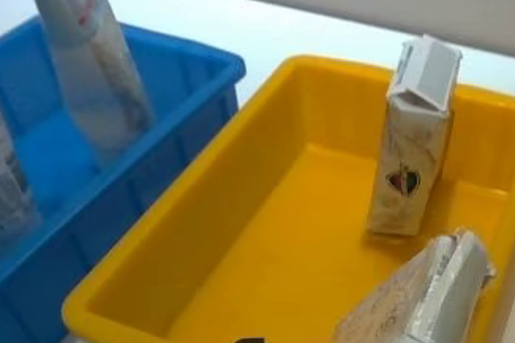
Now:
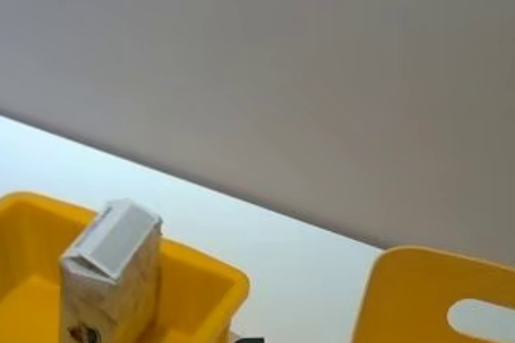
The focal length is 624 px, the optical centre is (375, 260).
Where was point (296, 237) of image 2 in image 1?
out of view
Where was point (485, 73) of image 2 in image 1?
out of view
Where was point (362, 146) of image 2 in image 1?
out of view
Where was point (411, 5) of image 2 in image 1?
out of view
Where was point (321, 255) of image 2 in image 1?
out of view
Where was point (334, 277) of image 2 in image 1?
out of view
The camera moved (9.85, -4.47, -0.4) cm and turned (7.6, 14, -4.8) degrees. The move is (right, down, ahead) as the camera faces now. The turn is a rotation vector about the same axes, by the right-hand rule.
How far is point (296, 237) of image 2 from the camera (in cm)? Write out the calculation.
Same point in image 1: out of view, so can't triangulate
Estimated depth ≈ 56.1 cm
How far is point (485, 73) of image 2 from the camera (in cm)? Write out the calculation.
Same point in image 1: out of view, so can't triangulate
Estimated depth ≈ 47.3 cm
